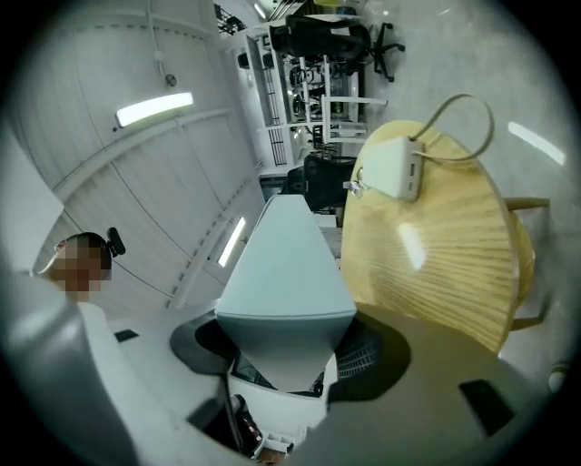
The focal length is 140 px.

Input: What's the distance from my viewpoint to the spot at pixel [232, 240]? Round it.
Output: about 3.0 m
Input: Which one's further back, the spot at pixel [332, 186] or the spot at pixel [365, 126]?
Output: the spot at pixel [365, 126]
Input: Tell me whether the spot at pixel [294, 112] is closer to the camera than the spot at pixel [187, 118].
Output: no
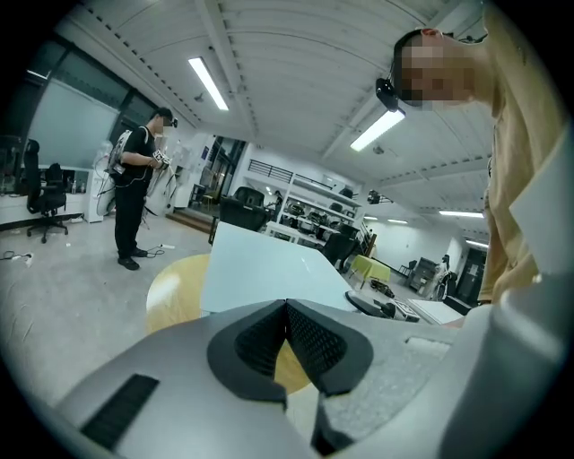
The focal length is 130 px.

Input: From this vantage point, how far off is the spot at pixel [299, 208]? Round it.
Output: about 3.5 m
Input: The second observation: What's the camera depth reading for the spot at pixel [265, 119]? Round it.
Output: about 2.8 m
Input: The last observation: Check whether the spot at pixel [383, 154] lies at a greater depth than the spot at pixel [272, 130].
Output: no
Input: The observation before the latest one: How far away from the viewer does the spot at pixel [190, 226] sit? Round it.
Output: about 2.3 m
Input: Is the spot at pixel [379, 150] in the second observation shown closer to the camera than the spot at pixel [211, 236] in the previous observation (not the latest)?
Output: yes
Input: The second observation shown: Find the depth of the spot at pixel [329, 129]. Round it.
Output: about 2.6 m
